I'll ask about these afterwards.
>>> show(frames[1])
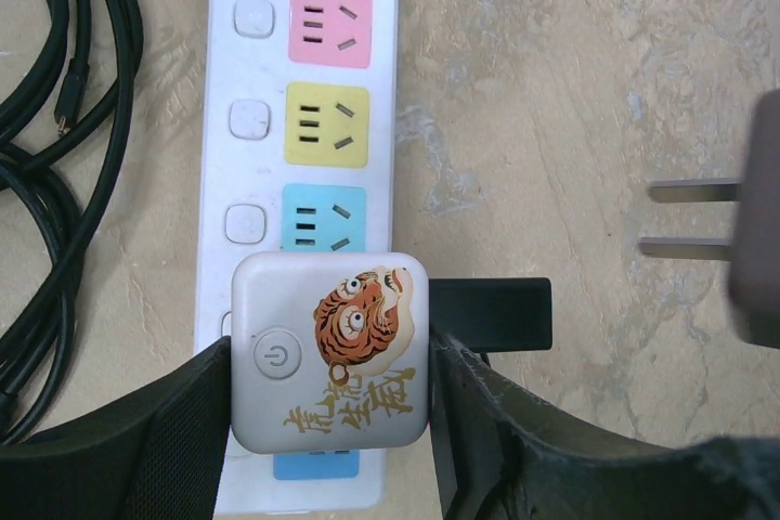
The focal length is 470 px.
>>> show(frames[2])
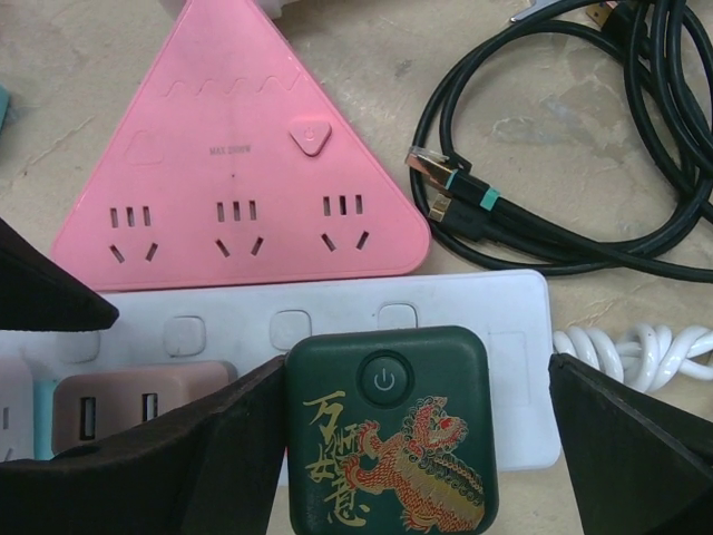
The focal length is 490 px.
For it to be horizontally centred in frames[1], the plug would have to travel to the right.
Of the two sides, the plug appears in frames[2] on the left.
